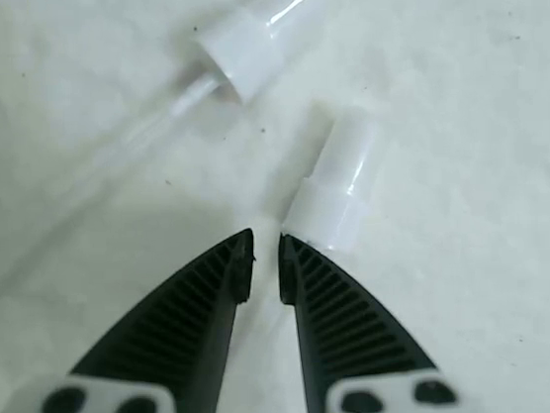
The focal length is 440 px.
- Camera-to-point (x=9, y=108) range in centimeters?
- 13.7 cm
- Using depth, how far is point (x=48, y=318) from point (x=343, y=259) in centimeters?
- 9.7 cm
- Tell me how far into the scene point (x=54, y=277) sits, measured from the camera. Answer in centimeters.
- 14.4 cm
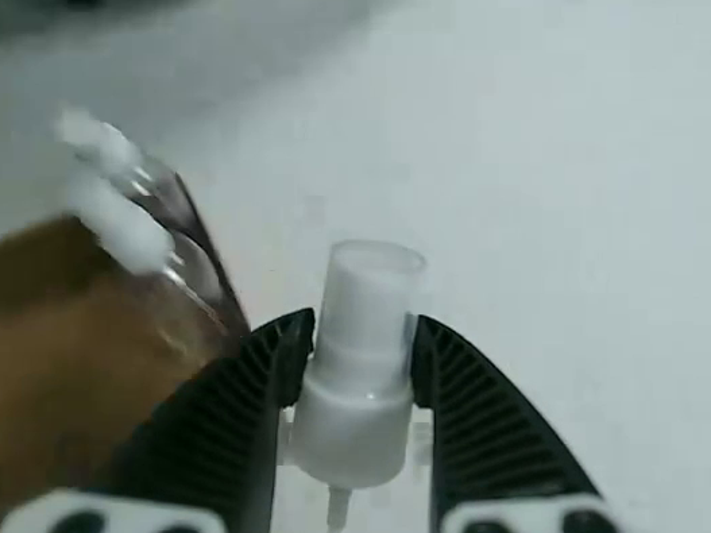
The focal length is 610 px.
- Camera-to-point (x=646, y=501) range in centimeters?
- 30.5 cm
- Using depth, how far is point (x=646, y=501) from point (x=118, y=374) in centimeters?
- 28.4 cm
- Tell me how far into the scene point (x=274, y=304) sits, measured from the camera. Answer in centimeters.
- 35.5 cm
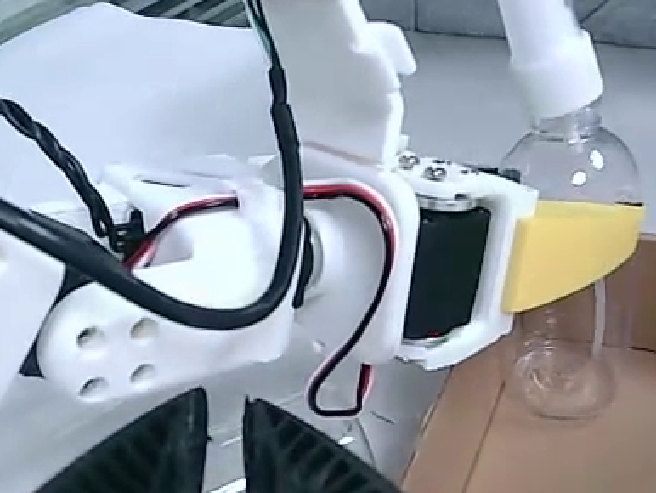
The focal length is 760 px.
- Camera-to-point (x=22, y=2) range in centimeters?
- 74.7 cm
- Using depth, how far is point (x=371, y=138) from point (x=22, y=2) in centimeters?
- 68.0 cm
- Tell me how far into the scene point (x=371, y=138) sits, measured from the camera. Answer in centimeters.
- 17.7 cm
